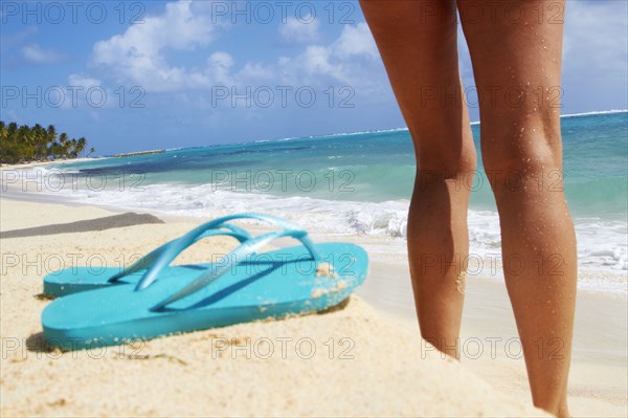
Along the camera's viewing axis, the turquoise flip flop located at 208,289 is 586 millimetres out.
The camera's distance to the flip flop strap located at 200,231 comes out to 614 millimetres.
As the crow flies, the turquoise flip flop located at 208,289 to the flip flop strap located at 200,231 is 49 millimetres.
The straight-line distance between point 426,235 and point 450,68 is 127 millimetres.
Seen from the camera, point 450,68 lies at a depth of 645 millimetres.
